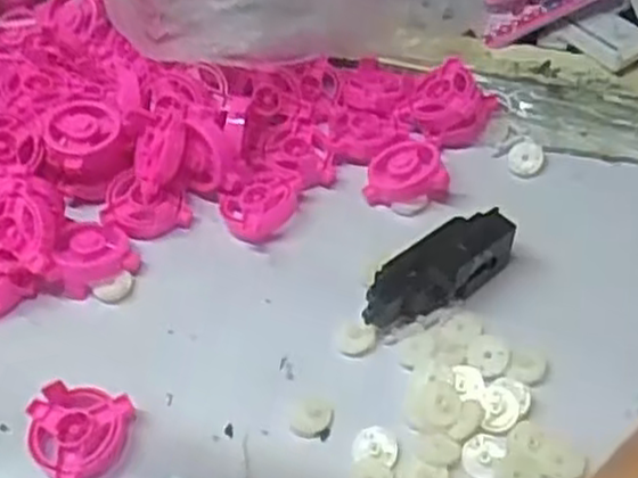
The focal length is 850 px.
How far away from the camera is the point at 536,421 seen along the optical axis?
0.438 meters

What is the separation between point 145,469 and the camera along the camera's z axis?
1.464 ft

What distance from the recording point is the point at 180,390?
47.4cm

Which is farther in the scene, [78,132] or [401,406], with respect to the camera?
[78,132]

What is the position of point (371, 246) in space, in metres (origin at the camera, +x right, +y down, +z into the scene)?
(0.033, 0.005, 0.527)

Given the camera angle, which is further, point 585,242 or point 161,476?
point 585,242

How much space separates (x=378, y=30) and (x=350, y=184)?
11.9cm

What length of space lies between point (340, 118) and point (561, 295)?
19.6cm

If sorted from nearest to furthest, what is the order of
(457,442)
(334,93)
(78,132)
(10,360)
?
(457,442), (10,360), (78,132), (334,93)

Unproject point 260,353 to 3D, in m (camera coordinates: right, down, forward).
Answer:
(-0.033, 0.065, 0.486)

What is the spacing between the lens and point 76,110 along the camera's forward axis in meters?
0.556

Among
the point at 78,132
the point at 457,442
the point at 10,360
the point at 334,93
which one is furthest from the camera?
the point at 334,93

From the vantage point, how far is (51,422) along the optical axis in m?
0.448

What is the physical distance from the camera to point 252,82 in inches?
22.66

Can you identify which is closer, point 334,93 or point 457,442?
point 457,442

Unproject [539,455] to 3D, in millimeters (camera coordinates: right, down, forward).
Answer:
(111, 110, 424)

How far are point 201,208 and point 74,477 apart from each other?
0.192 metres

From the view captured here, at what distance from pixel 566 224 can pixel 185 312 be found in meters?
0.240

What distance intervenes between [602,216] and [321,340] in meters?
0.193

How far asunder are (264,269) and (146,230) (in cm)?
8.1

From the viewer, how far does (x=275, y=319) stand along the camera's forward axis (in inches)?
19.59

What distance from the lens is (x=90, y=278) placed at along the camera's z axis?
511mm

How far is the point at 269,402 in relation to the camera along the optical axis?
463mm
